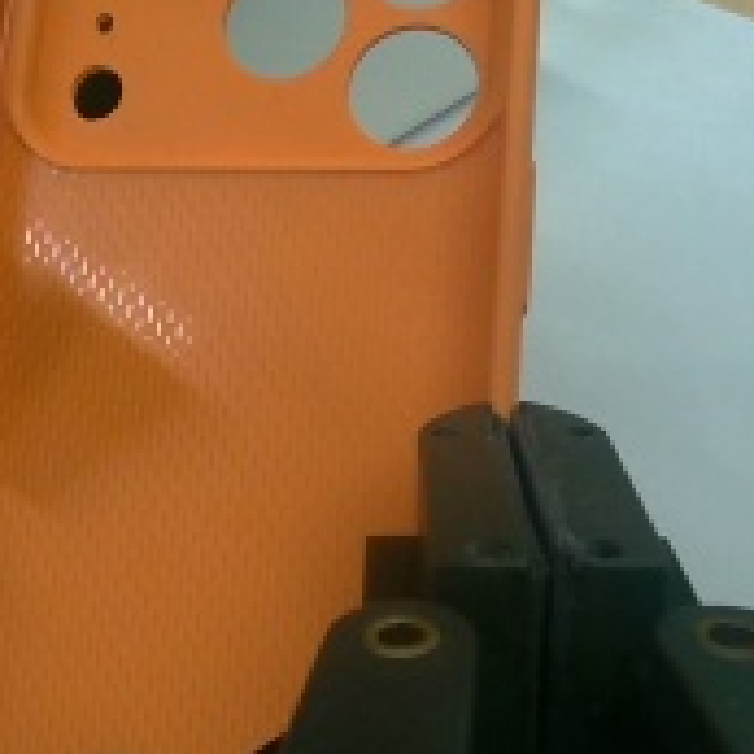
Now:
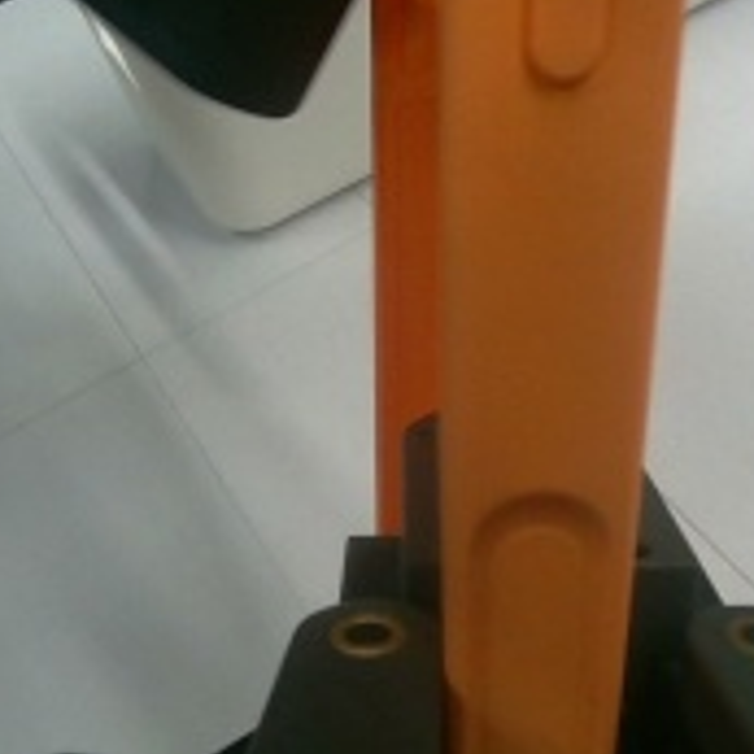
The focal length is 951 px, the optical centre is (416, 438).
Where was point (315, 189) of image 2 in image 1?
hidden
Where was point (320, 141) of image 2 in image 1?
hidden
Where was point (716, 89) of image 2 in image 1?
hidden
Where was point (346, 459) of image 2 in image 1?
hidden
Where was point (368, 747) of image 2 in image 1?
on the gripper
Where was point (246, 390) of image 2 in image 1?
hidden
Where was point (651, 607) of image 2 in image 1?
on the gripper
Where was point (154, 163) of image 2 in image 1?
out of view
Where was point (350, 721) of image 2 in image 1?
on the gripper
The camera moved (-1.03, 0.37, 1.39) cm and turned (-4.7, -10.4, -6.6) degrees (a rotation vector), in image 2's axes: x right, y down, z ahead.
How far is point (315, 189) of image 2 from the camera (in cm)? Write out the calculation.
Same point in image 1: hidden, so can't triangulate
Depth: about 31.5 cm
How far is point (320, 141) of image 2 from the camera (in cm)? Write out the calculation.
Same point in image 1: hidden, so can't triangulate
Depth: about 30.1 cm
